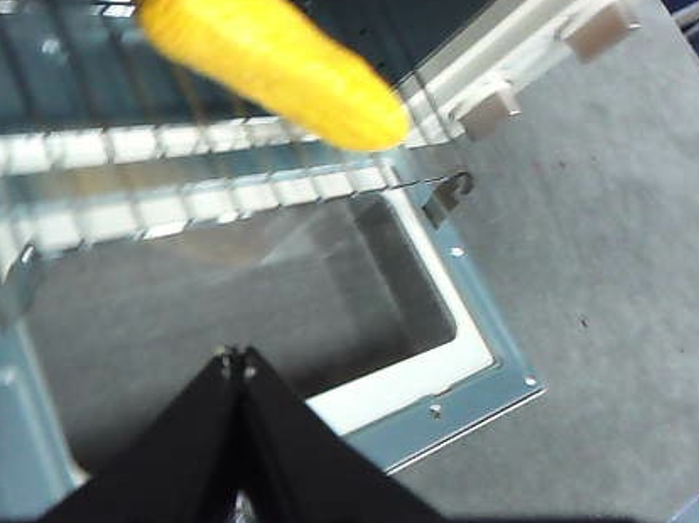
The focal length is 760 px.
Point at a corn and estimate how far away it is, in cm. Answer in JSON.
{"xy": [267, 51], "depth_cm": 29.8}
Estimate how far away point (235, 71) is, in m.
0.303
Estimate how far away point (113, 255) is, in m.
0.353
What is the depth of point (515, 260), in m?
0.526
